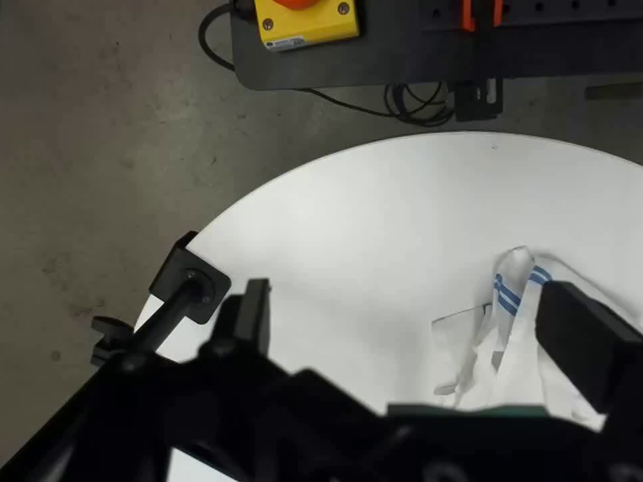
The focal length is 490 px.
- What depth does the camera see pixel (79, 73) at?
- Maybe 1.35 m.
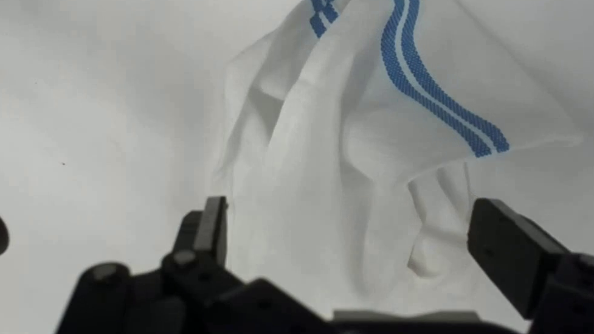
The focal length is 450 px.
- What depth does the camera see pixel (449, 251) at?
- Maybe 0.32 m.
